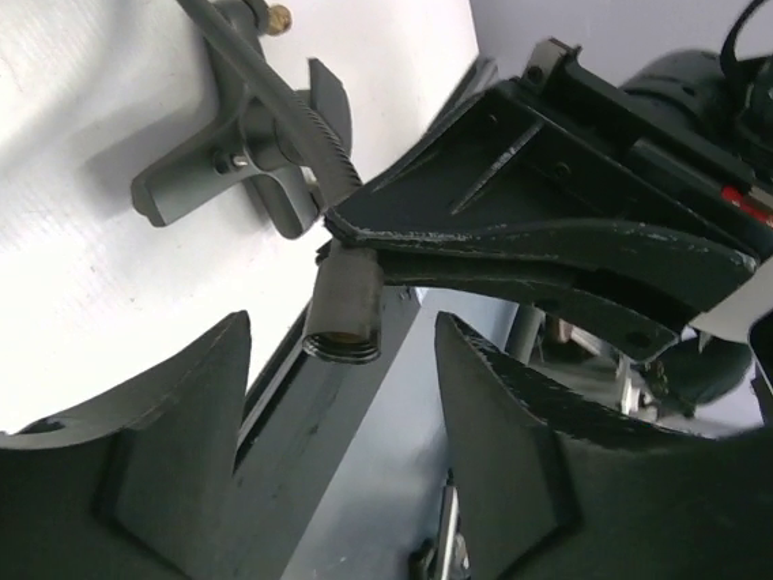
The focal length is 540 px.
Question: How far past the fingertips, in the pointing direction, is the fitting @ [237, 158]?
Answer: ~6.9in.

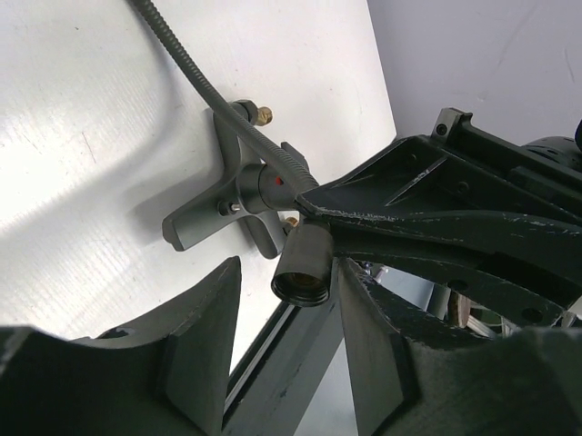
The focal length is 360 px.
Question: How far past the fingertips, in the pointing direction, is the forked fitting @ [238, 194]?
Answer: ~6.3in.

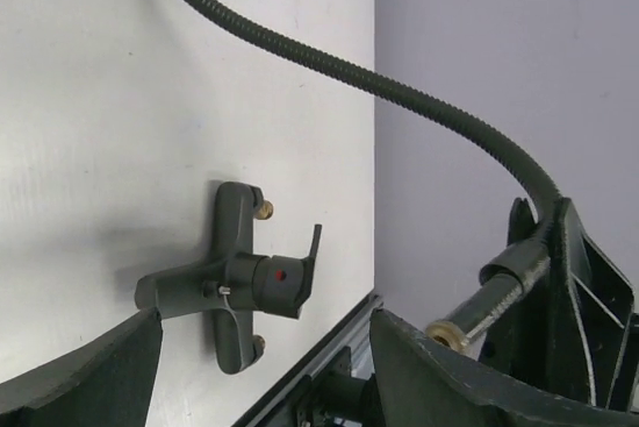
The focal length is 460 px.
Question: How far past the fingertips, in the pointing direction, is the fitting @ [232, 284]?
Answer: ~5.6in.

